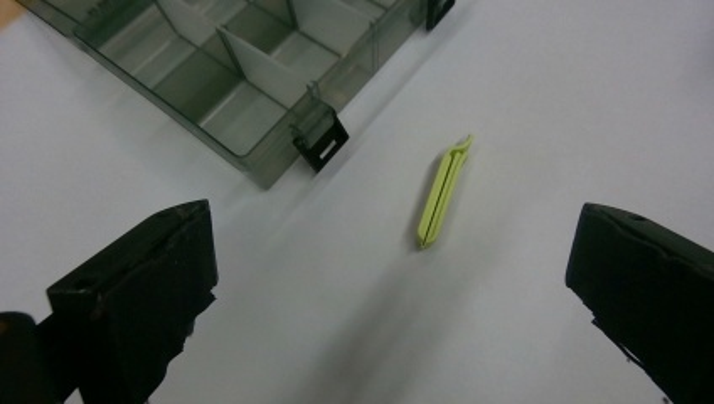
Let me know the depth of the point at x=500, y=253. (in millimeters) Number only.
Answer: 184
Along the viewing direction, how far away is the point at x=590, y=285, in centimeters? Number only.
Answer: 8.3
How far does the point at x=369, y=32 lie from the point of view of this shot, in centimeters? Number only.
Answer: 18.0
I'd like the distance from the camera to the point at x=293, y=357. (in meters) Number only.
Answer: 0.171
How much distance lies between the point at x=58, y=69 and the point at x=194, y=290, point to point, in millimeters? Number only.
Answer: 242
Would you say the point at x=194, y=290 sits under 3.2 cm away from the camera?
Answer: Nope
